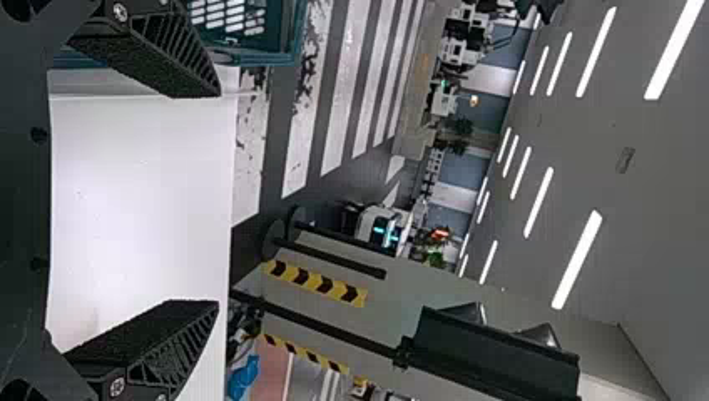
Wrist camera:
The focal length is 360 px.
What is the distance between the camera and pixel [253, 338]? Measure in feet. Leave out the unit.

8.9

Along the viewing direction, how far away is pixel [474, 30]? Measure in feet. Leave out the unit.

28.3

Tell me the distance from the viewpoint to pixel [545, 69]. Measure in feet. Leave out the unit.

28.4

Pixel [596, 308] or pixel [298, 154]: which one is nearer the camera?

pixel [298, 154]

